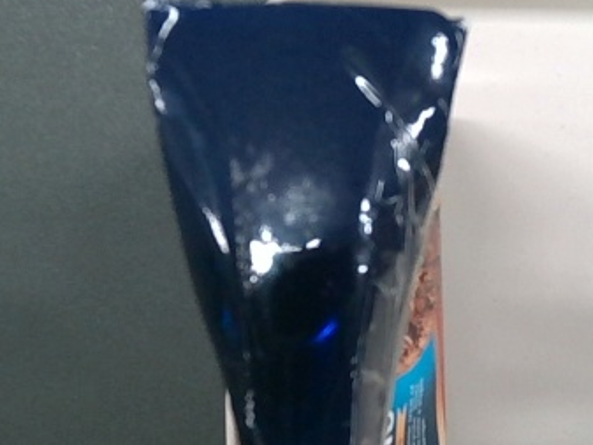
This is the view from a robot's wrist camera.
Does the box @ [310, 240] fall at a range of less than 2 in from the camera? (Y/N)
N.
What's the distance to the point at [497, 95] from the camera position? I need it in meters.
0.221 m.
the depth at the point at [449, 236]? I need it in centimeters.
22.7 cm.
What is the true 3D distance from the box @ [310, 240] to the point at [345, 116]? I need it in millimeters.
16 mm.
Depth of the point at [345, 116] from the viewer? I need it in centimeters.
8.5 cm.
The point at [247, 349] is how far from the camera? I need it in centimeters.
8.5 cm.
